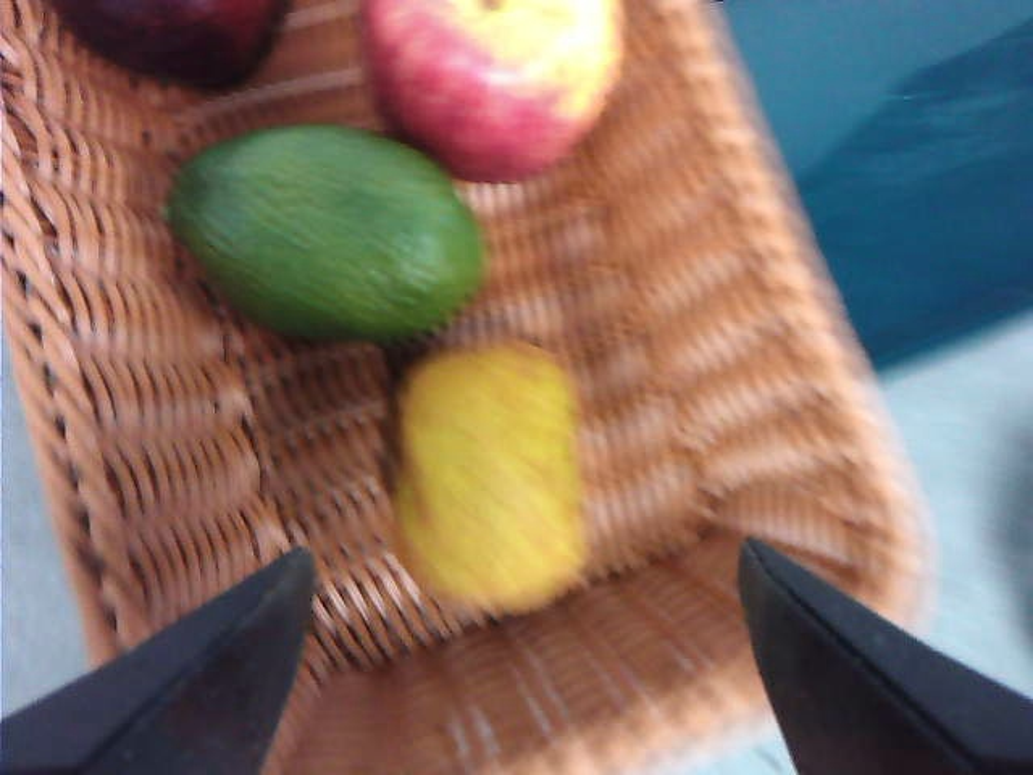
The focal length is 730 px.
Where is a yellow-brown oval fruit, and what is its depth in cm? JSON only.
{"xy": [488, 475], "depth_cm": 18.4}
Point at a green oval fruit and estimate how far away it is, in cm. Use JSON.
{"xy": [326, 231], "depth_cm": 18.5}
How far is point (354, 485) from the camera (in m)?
0.22
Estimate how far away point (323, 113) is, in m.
0.24
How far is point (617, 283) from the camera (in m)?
0.25
